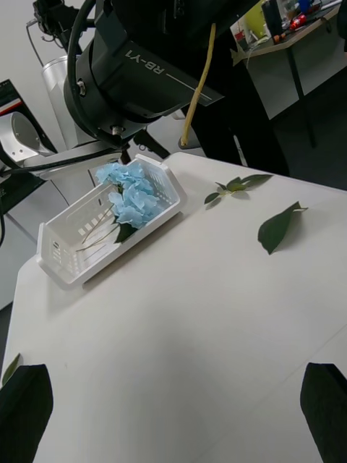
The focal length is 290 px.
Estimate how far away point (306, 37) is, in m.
2.36
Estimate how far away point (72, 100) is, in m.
0.23
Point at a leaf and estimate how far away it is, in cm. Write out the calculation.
Location: (272, 232)
Endpoints: (262, 245), (296, 202)
Size in pixels = √((296 − 262)² + (245 − 202)²) = 55 px
True size ≈ 9.1 cm
Distance from the camera = focal length × true size ÷ size in pixels = 290 × 9.1 ÷ 55 = 48.0 cm
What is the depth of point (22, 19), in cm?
175.7
